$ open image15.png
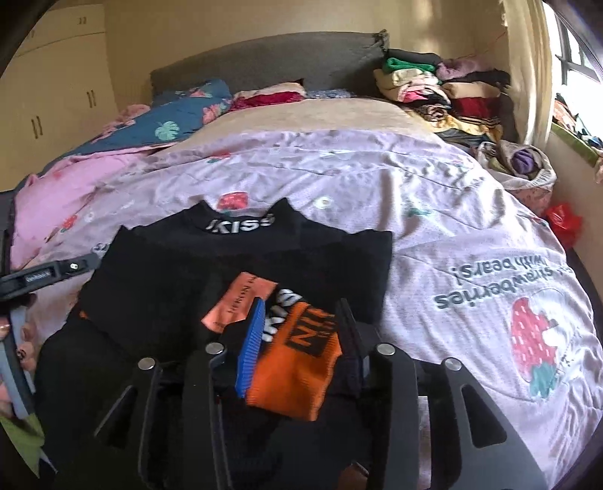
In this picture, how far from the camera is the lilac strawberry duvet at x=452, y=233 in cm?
About 26 centimetres
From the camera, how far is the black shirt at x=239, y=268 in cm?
About 24 centimetres
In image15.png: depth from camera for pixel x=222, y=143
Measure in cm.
About 53 centimetres
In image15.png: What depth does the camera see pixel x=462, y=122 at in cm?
About 104 centimetres
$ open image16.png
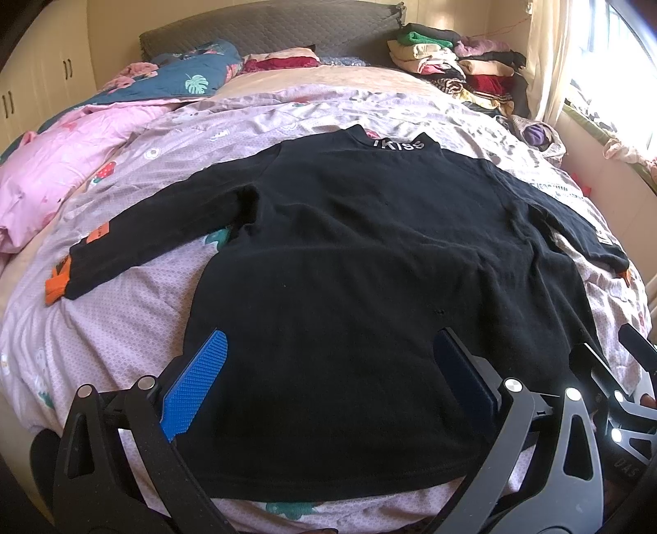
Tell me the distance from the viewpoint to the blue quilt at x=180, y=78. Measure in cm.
About 65 centimetres
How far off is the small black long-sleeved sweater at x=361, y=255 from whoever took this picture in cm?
About 21 centimetres
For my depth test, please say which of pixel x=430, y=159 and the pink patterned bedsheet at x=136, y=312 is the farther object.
Pixel x=430, y=159
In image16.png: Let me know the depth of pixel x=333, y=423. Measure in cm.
About 14 centimetres
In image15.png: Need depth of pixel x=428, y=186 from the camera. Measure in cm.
About 36 centimetres
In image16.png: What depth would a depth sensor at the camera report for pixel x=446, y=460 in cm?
About 12 centimetres
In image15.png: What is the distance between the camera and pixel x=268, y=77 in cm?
About 149 centimetres
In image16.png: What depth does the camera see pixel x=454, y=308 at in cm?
About 18 centimetres
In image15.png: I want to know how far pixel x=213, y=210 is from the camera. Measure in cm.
About 33 centimetres
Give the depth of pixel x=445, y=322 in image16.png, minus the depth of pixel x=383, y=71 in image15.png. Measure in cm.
-107 centimetres
